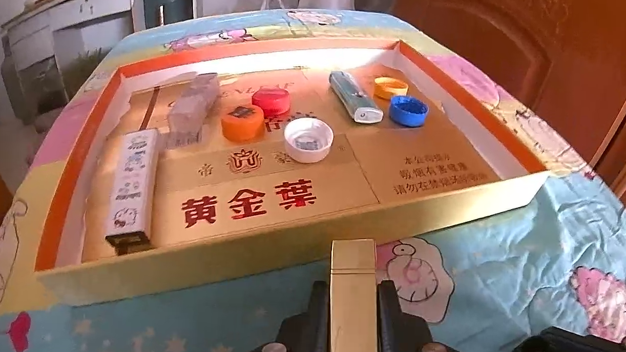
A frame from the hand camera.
Given that the white patterned box @ (132, 187) won't move, must the orange cap @ (242, 121) go left or right to reach it?
=> left
Which side is the blue cap @ (408, 109) on compared to the red cap @ (270, 102) in the image, right or left?
=> right
is the white cap @ (308, 141) less than 7cm across
=> yes
Looking at the blue cap @ (408, 109), would the white patterned box @ (132, 187) have to come closer to the camera or go farther from it to end up there?
=> farther
right or left: where does the orange cap @ (242, 121) have to go to get to the teal tube @ (354, 96)?
=> right
Determine if the white patterned box @ (132, 187) sits right or left of the shallow gold tray @ (266, 255) in the picture.
=> left
Judging by the photo, is the orange cap @ (242, 121) more to the left or more to the right than the gold box @ (353, 311)?
=> left
